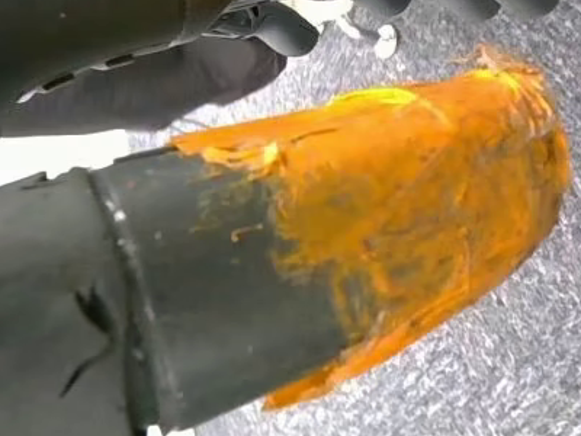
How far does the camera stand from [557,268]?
60.1cm

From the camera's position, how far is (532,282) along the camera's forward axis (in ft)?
2.058

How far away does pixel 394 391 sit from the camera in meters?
0.807

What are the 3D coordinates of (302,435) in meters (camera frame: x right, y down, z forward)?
(0.023, 0.328, 0.978)

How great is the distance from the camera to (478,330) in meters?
0.689

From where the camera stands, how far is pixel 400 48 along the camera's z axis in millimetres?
801

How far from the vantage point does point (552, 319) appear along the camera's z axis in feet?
1.989

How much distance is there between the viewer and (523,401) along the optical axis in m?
0.637

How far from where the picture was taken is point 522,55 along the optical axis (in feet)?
2.094

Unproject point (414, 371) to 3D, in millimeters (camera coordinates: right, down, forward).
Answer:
(156, 190, 777)

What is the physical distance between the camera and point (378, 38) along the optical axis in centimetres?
83.7

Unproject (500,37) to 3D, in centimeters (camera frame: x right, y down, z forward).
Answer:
(23.5, -20.2, 66.5)
